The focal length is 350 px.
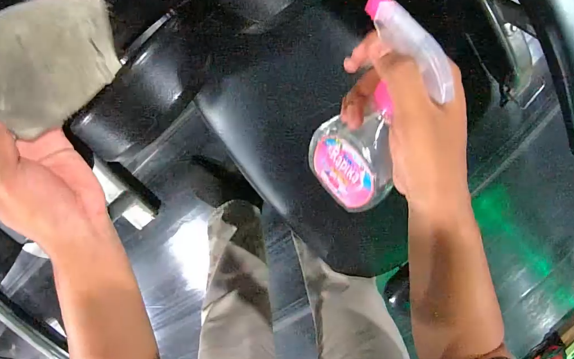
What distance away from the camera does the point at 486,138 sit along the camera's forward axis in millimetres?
1034

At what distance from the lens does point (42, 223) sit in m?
0.193

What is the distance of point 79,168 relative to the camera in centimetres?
23.7

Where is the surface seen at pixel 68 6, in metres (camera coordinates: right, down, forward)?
(-0.164, -0.131, 0.200)

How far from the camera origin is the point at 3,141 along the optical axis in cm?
18.6

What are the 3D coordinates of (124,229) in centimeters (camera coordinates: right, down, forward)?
(-52.7, 17.5, 104.1)

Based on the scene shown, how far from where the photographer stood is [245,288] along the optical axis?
72.7cm

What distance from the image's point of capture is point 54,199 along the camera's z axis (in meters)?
0.196

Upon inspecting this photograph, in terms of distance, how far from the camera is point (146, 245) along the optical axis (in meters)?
1.114

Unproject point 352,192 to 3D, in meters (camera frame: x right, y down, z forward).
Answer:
(0.059, 0.013, 0.310)

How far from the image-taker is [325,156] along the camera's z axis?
31.5 cm

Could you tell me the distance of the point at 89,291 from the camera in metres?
0.229
